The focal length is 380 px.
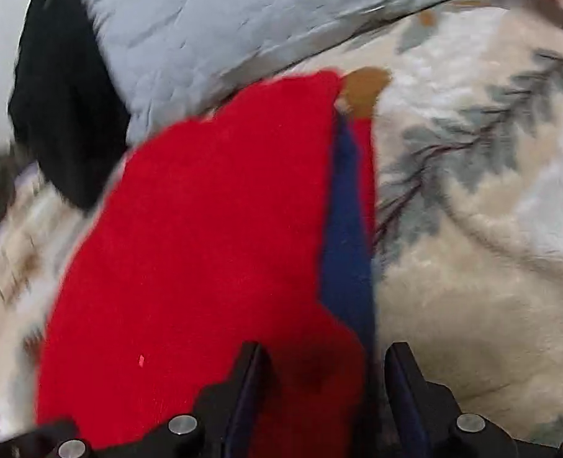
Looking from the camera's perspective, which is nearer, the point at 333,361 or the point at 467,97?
the point at 333,361

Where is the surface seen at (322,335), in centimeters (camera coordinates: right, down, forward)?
(1.4, 3.6, 12.6)

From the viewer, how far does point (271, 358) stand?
4.72 inches

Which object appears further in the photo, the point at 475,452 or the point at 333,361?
the point at 333,361

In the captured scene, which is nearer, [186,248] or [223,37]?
[186,248]

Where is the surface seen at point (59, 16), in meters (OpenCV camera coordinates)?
(-0.314, -0.296, 0.405)

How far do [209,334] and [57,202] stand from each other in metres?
0.55

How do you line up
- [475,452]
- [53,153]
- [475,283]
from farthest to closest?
[53,153], [475,283], [475,452]

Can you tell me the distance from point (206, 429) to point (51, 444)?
0.456 ft

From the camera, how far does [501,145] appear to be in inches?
6.21

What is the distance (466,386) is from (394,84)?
0.20 metres

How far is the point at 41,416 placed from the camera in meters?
0.16

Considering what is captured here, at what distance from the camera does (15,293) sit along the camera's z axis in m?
0.46

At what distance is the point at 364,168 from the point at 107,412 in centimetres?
17.5

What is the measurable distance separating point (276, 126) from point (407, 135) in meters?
0.07

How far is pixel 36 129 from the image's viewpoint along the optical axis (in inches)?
16.88

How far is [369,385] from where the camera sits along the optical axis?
0.13 metres

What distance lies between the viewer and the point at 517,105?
0.17 metres

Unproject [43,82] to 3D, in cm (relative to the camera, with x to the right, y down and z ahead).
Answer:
(-31.4, -19.2, 40.1)

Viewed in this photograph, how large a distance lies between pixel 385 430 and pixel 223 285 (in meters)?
0.08

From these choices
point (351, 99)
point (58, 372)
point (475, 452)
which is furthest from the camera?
point (351, 99)

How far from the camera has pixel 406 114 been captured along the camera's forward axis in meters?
0.21

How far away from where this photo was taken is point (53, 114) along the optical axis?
1.317ft
